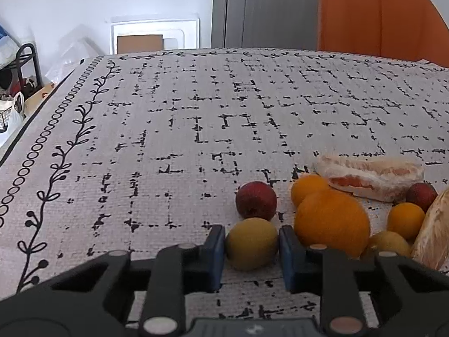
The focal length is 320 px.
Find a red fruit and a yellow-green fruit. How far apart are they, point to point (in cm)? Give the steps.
Red fruit: at (256, 200), depth ~ 17.4 cm
Yellow-green fruit: at (251, 243), depth ~ 14.2 cm
Difference across the image ~ 1.6 cm
Depth difference = 17.4 - 14.2 = 3.2 cm
Straight-line distance = sqrt(difference across the image**2 + depth difference**2) = sqrt(1.6**2 + 3.2**2) = 3.6 cm
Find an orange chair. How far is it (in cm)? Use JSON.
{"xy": [381, 18], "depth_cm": 74.3}
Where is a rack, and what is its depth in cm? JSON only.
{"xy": [35, 64], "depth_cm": 137.8}
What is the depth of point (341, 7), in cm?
65.0
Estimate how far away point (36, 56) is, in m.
1.366
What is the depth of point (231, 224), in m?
0.180
